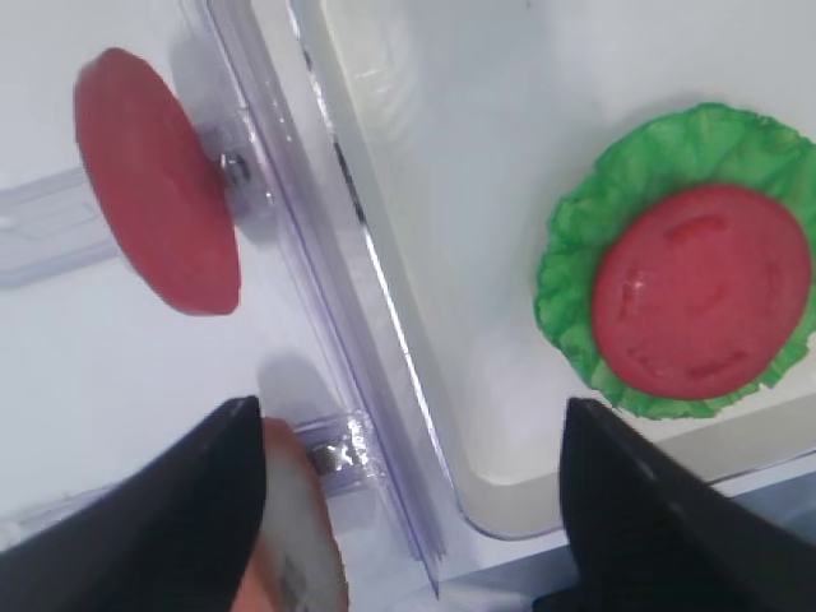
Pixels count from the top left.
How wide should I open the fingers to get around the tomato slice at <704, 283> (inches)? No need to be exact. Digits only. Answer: 3
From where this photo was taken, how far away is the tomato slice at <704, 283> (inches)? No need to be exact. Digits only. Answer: 9
